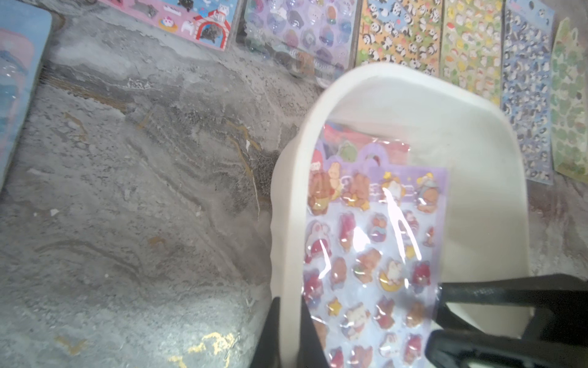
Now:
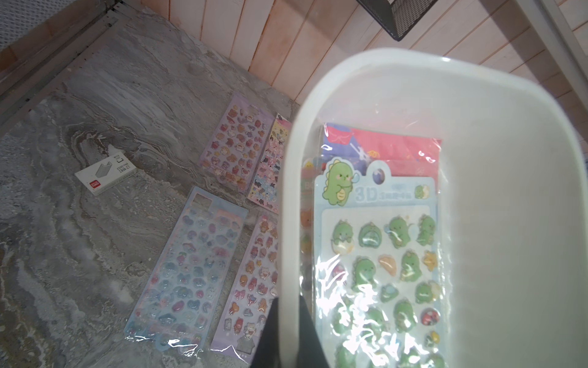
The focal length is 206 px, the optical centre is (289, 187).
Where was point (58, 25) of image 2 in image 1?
out of view
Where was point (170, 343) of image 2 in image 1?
out of view
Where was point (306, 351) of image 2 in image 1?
on the gripper
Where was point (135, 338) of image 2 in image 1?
out of view
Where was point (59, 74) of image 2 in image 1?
out of view
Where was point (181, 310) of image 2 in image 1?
out of view
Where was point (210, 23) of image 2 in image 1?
out of view
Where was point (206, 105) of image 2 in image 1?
out of view
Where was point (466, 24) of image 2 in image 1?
out of view
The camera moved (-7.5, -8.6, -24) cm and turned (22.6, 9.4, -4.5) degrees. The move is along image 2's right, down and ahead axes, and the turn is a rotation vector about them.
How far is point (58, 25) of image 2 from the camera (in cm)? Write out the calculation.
Same point in image 1: out of view, so can't triangulate
Depth ≈ 32.6 cm
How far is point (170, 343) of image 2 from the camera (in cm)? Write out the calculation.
Same point in image 1: out of view, so can't triangulate
Depth ≈ 24.8 cm
